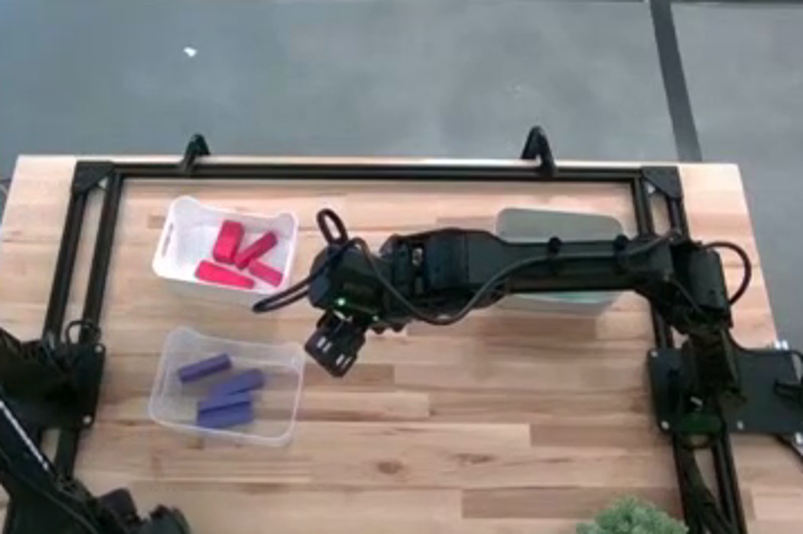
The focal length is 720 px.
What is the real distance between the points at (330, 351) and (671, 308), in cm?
34.9
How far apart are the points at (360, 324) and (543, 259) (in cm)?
23.6
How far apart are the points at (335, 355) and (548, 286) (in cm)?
24.7
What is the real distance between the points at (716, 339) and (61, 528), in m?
0.70
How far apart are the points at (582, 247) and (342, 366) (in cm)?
28.7
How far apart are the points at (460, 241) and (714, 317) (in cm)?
25.6
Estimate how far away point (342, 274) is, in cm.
67.5
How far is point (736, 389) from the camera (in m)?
0.90
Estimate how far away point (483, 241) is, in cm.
67.2
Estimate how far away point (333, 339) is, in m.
0.79
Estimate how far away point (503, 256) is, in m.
0.67
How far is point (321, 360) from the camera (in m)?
0.78
